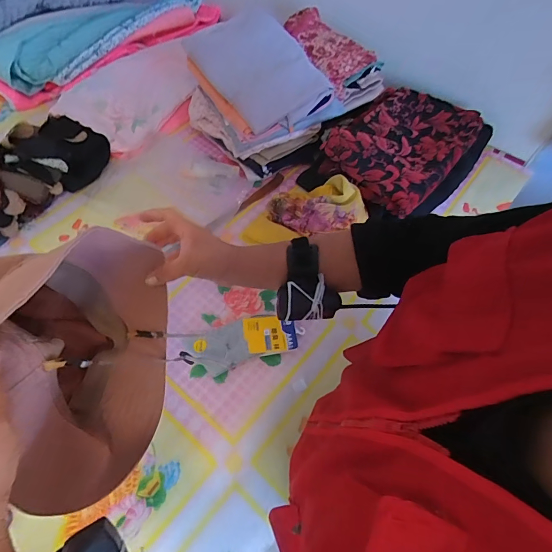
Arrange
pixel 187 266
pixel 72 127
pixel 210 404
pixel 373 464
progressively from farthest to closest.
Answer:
1. pixel 72 127
2. pixel 210 404
3. pixel 187 266
4. pixel 373 464

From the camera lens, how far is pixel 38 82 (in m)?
1.019

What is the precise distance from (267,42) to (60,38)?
2.012 feet

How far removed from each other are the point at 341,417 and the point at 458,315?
14.7 centimetres

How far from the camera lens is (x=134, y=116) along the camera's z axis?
1.006 meters

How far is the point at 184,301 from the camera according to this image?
0.754 m

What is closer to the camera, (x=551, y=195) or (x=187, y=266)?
(x=187, y=266)

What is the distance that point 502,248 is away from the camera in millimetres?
277

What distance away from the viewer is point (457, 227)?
396 millimetres

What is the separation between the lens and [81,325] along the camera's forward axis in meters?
0.407

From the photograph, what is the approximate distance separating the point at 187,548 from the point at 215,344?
0.304m

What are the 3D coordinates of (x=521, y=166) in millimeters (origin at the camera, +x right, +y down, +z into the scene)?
(617, -276, 937)

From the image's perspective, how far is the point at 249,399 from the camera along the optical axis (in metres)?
0.650

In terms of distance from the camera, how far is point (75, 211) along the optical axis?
864mm

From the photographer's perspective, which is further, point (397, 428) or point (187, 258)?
point (187, 258)

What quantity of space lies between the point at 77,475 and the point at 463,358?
1.135 feet

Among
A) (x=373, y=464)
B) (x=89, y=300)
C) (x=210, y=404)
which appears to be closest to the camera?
(x=373, y=464)

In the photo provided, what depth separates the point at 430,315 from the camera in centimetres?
31.0

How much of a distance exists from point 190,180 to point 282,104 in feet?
0.955

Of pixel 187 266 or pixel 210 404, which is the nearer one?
pixel 187 266

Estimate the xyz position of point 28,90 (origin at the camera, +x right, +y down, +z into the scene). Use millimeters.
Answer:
(-686, -514, 1028)

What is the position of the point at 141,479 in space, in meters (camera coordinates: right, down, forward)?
(-0.211, 0.320, 0.582)

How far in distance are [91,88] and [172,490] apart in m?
1.005
